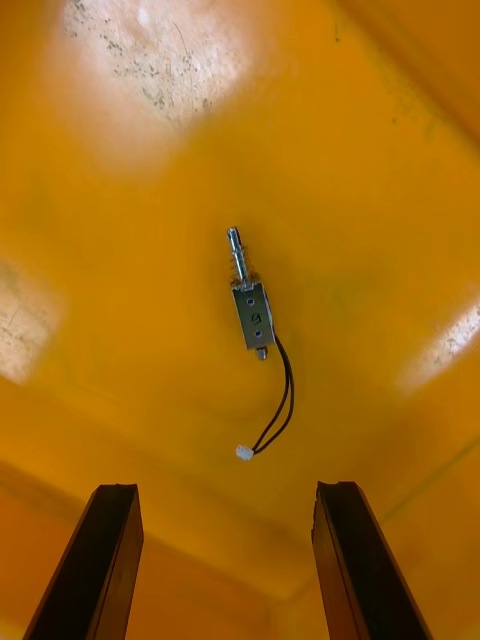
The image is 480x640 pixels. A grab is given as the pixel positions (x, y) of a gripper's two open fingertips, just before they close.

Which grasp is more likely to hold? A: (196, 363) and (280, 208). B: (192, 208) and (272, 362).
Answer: B

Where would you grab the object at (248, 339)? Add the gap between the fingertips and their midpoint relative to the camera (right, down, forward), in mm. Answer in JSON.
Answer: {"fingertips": [[208, 294], [285, 274]], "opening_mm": 36, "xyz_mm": [8, -12, 179]}

